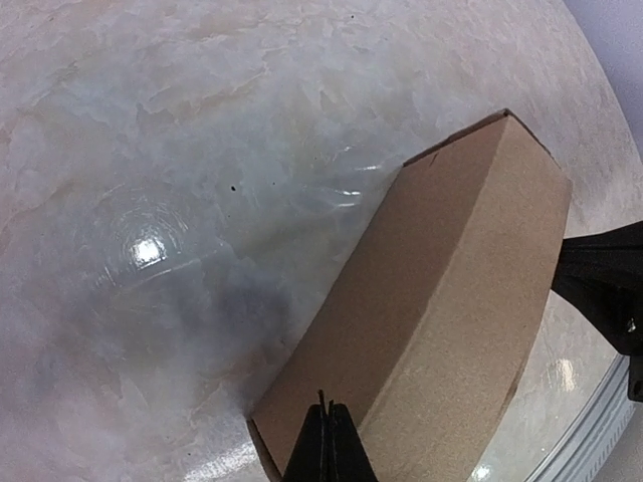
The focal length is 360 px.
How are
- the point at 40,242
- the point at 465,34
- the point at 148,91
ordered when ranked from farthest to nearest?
1. the point at 465,34
2. the point at 148,91
3. the point at 40,242

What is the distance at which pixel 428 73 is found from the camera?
0.244 meters

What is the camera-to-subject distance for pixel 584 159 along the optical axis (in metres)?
0.319

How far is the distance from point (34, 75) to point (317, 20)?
0.191 metres

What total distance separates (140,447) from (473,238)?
0.610 feet

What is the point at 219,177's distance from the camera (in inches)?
7.13

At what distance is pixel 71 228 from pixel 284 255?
0.379ft

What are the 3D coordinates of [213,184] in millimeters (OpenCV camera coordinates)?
(-57, -30, 179)

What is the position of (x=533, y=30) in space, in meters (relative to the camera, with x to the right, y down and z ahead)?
(0.260, -0.260, 0.328)

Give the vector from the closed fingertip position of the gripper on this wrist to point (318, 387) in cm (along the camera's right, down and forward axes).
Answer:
(-0.3, 0.6, 3.6)

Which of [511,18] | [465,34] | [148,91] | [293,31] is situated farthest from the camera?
[511,18]

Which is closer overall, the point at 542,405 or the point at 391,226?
the point at 391,226

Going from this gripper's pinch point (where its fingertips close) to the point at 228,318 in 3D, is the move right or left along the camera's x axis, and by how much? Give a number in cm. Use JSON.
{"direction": "left", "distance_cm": 4.9}

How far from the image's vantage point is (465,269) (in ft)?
0.369

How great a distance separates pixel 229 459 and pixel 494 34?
41.9 cm

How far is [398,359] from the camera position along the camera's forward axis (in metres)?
0.101

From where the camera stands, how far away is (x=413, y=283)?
0.402 ft

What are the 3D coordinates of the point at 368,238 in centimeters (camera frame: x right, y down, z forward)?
(2.5, -0.2, 19.3)

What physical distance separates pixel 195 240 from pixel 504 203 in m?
0.144

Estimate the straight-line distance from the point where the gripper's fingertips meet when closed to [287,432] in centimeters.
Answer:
4.2

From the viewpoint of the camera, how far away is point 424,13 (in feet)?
0.841

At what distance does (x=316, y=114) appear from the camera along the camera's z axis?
206mm

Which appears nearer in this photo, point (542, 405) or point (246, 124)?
point (246, 124)

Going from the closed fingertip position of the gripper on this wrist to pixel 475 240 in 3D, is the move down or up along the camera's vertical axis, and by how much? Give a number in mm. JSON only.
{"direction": "up", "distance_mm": 51}

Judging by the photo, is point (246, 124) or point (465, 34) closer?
point (246, 124)

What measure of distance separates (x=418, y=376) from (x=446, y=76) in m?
0.239

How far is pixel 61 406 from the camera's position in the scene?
13.5 cm
